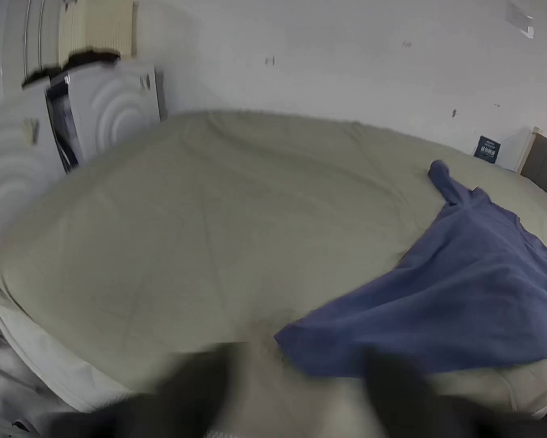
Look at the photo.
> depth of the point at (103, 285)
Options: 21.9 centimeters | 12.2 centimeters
21.9 centimeters
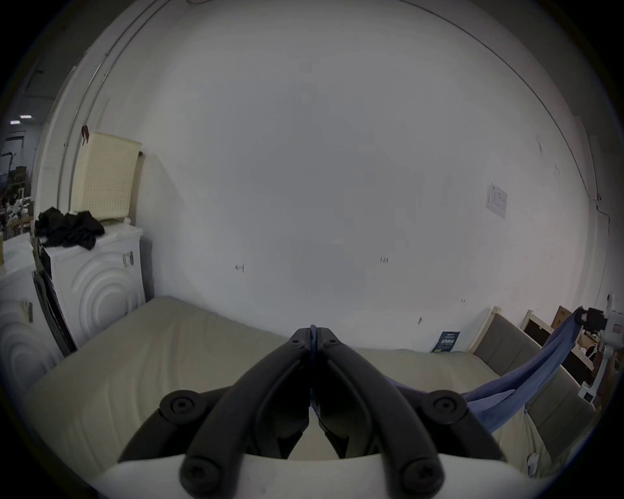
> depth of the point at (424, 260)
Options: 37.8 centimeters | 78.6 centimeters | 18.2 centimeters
78.6 centimeters
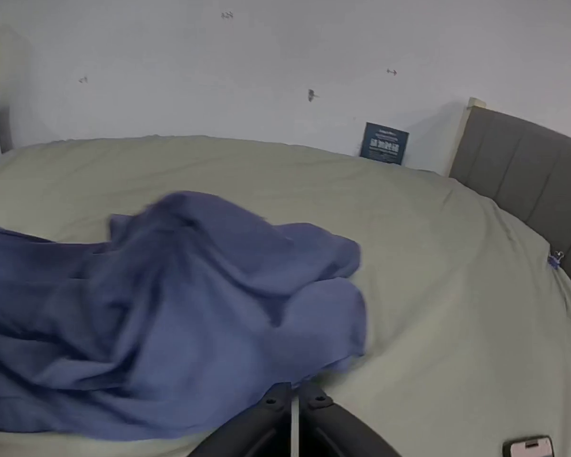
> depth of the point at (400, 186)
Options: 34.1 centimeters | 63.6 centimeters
63.6 centimeters
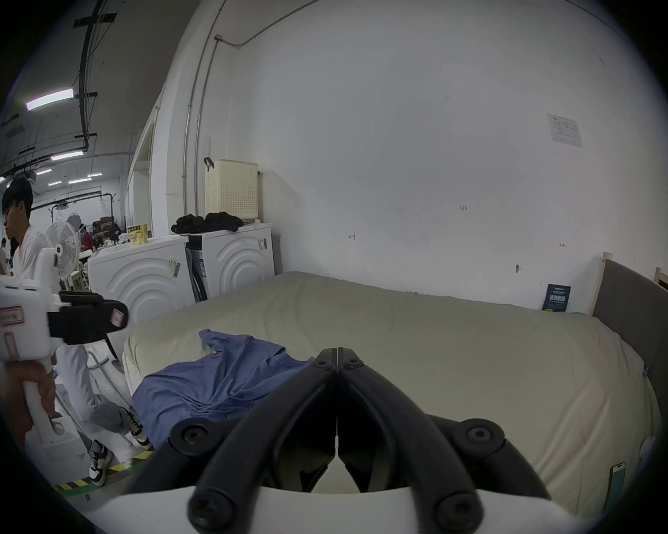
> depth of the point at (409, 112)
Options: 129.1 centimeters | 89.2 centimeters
89.2 centimeters
